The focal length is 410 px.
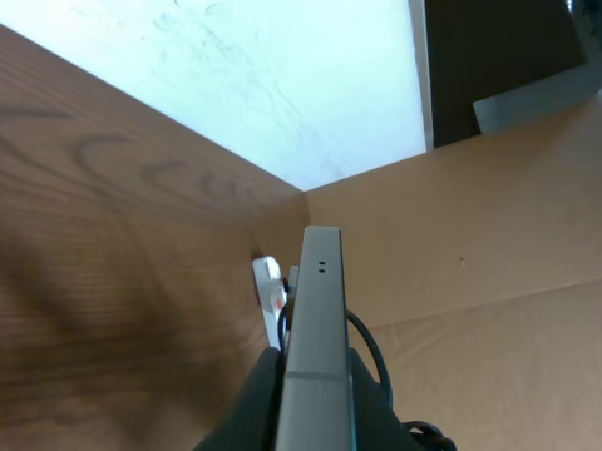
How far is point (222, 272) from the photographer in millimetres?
618

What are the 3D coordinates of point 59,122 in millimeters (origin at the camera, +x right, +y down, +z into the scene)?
(-234, -101, 399)

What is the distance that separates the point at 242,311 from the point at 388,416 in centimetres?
60.1

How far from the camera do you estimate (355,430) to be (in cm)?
6.0

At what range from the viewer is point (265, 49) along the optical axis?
1.594 feet

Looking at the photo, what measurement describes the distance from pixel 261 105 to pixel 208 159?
0.425 ft

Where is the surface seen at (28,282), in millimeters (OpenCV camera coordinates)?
(-215, 45, 324)

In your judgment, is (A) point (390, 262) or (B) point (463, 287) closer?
(B) point (463, 287)

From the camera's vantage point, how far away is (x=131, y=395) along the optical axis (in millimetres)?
389

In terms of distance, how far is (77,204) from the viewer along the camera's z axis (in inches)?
15.44

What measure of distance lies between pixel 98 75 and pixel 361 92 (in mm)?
372

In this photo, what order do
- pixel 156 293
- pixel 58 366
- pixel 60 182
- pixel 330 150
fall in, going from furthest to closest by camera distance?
pixel 330 150 → pixel 156 293 → pixel 60 182 → pixel 58 366

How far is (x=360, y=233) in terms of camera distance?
107.7 cm

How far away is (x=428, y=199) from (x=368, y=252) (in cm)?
20.4

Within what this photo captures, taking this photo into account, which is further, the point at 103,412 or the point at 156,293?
the point at 156,293

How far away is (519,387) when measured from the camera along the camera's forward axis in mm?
913

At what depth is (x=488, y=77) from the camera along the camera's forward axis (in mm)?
921
